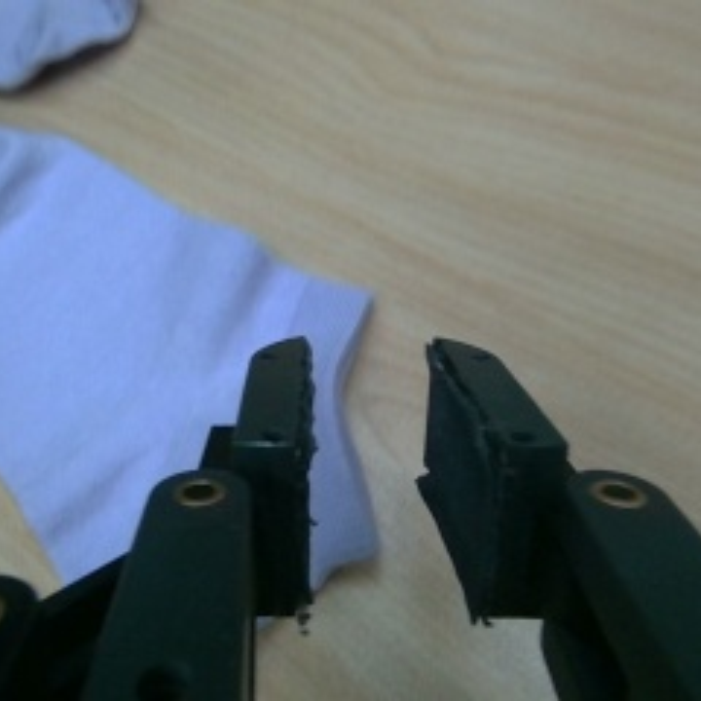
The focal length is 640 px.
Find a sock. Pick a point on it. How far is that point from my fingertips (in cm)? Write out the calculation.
Where the fingertips would meet: at (364, 387), depth ≈ 11.2 cm
Sock: at (68, 308), depth ≈ 16.6 cm
Forward = object depth - fingertip depth = 16.6 - 11.2 = 5.4 cm
Right of the fingertips ≈ -7.3 cm
Down from the fingertips ≈ -1.7 cm
Distance = √(forward² + right² + down²) = √(5.4² + (-7.3)² + (-1.7)²) = 9.2 cm
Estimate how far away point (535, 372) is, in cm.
14.6
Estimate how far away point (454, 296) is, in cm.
15.8
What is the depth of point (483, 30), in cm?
21.0
